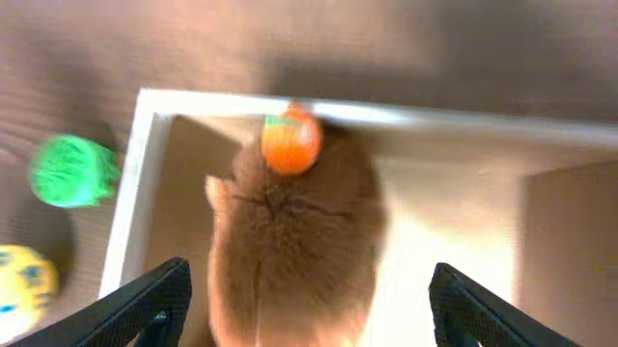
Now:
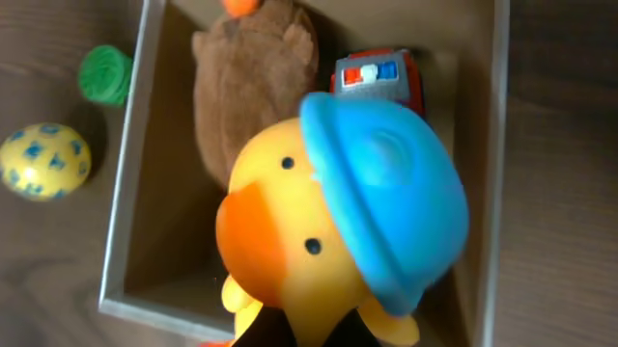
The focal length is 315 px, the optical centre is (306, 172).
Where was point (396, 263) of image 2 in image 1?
out of view
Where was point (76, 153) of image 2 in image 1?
[30, 283]
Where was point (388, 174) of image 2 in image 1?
out of view
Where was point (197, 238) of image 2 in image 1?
out of view
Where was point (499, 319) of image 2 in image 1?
out of view
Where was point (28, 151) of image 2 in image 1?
out of view
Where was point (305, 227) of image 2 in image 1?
out of view
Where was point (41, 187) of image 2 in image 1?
out of view
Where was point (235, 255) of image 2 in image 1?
out of view
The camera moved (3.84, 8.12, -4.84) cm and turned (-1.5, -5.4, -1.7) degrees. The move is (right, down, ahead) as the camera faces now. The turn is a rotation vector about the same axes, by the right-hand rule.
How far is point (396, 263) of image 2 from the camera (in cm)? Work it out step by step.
Match in image 1: out of view, so can't triangulate
Depth ≈ 7.8 cm
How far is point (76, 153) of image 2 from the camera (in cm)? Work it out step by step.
Match in image 1: (30, 283)
Lens distortion: small
With the camera's turn undone = (30, 283) rotated by (1.5, 5.4, 1.7) degrees = (78, 259)
Disparity in y = 259 - 153 = 106 px
Pixels from centre = 259 - 172 = 87 px
Depth = (focal length × move down - pixels from centre × move ahead) / disparity = (315 × 8.12 - 87 × (-4.84)) / 106 = (2557.8 - (-421.08)) / 106 = 2978.88 / 106 = 28.1 cm
